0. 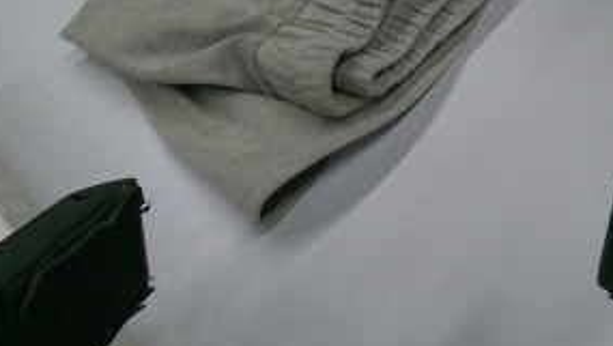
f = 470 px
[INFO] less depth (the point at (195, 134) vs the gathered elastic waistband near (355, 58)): The gathered elastic waistband near (355, 58).
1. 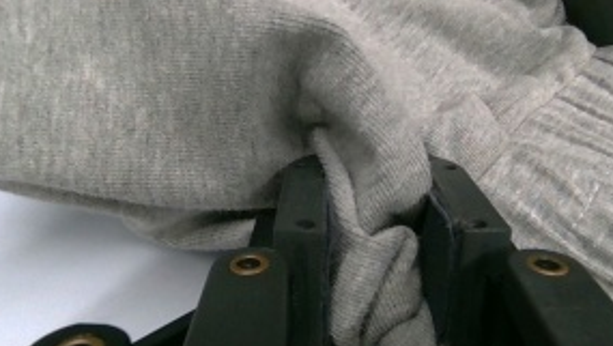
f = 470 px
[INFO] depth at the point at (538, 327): 5.8 cm.
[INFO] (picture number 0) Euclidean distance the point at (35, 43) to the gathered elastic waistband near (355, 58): 22.0 cm.
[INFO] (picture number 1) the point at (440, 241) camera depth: 8.1 cm.
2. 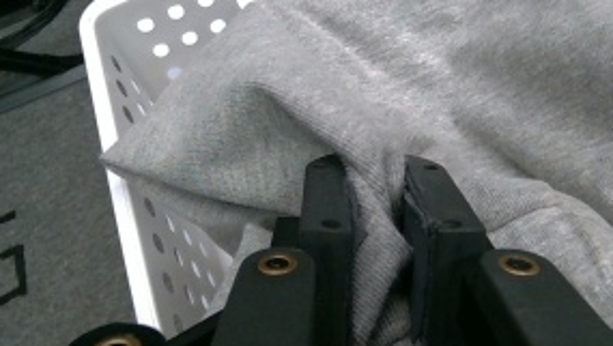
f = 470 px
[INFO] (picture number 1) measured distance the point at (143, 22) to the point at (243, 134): 2.7 cm.
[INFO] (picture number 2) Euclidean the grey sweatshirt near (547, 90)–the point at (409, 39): 4.6 cm.
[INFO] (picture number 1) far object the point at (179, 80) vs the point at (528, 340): The point at (179, 80).
